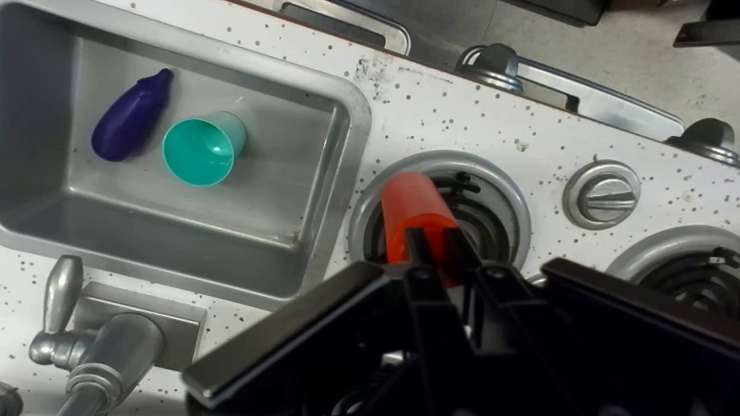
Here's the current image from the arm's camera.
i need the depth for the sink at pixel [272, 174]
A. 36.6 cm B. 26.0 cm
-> A
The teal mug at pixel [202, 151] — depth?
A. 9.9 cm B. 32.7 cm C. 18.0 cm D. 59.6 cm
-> B
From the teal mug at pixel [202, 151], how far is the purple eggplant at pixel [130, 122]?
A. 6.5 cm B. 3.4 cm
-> A
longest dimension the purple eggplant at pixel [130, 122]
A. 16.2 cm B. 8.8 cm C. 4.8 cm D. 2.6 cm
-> B
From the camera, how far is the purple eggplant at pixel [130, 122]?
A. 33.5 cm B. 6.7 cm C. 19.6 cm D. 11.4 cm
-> A
